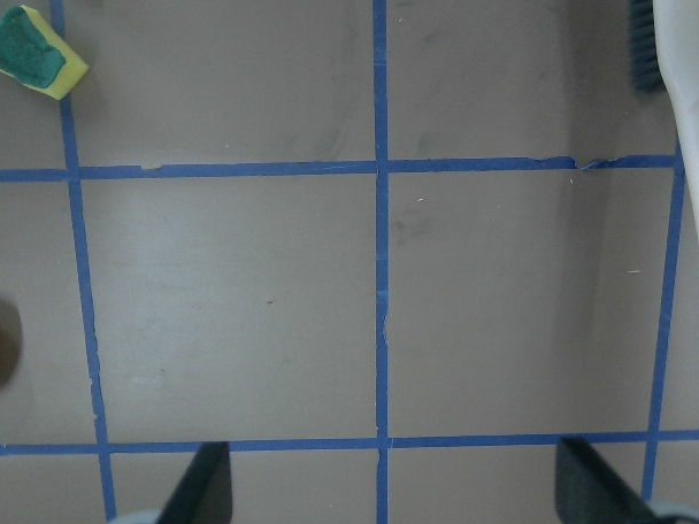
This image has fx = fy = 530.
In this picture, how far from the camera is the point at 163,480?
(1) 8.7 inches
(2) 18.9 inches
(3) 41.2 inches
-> (2) 18.9 inches
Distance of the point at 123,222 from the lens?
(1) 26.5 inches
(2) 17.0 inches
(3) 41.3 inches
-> (2) 17.0 inches
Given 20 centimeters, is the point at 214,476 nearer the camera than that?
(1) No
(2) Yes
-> (2) Yes
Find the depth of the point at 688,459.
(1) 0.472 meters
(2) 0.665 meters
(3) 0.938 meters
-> (1) 0.472 meters
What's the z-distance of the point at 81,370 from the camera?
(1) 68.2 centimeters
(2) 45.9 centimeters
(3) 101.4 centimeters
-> (2) 45.9 centimeters
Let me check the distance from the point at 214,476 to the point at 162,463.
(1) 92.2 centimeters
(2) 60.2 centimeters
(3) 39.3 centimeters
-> (3) 39.3 centimeters
